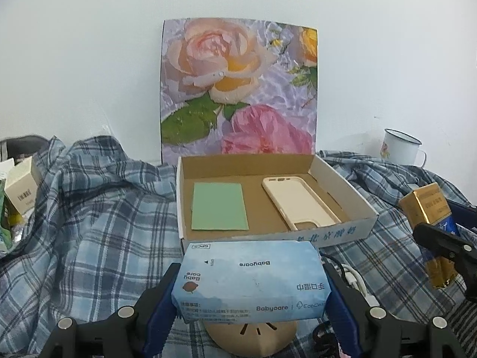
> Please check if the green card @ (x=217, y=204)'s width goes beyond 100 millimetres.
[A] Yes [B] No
[B]
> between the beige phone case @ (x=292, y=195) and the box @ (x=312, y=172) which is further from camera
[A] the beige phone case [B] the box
[B]
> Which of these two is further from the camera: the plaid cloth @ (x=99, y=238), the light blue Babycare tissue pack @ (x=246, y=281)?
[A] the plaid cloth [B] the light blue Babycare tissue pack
[A]
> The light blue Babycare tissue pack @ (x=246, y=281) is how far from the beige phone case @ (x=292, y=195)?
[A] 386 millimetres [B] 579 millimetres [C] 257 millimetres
[C]
